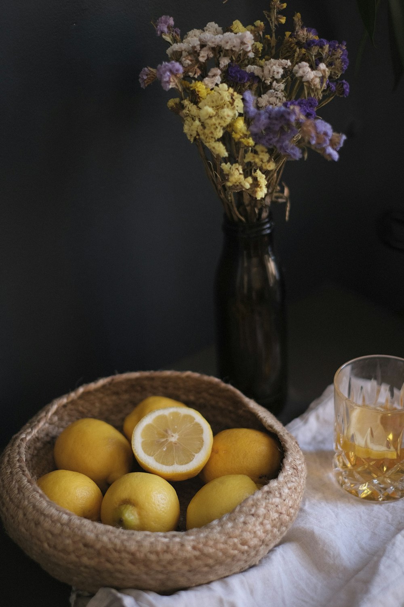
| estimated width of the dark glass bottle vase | 6 centimetres. |
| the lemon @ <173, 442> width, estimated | 6 centimetres. |
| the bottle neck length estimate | 5 centimetres. |
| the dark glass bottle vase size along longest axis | 17 centimetres. |
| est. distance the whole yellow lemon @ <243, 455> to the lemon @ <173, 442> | 6 centimetres. |
